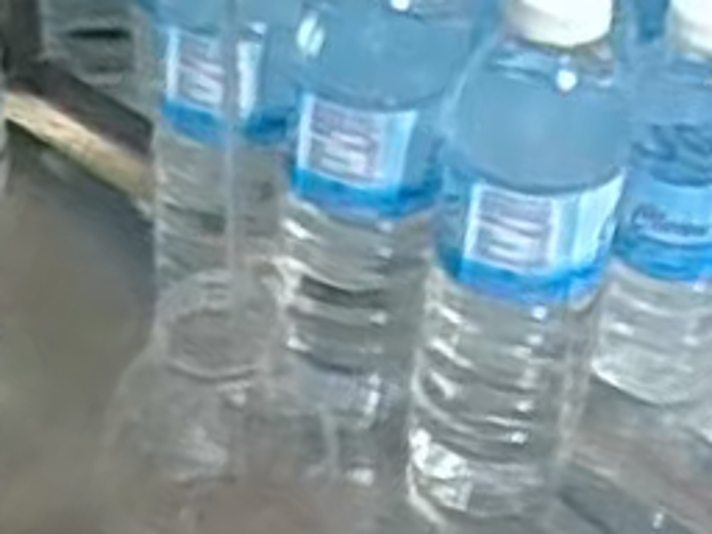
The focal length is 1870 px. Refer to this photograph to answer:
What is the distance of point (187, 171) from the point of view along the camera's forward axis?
0.68 metres

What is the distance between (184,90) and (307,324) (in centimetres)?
9.6

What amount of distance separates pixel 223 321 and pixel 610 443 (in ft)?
0.49

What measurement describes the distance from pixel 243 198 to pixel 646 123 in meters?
0.16

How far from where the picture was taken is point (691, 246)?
2.199 feet

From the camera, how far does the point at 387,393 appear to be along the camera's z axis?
27.46 inches

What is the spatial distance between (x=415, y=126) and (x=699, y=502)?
0.18m

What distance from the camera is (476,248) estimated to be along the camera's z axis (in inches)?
23.71

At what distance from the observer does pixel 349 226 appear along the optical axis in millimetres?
644

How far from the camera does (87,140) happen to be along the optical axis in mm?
836

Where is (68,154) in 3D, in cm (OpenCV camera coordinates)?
(-12.5, -4.9, 84.1)

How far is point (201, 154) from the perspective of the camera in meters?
0.68

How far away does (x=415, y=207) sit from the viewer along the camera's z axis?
0.64 metres

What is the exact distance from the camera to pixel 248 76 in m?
0.65

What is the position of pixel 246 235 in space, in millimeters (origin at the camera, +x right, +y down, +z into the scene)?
(-39, -11, 681)

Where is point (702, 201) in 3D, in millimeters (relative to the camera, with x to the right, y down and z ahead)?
(123, -23, 658)
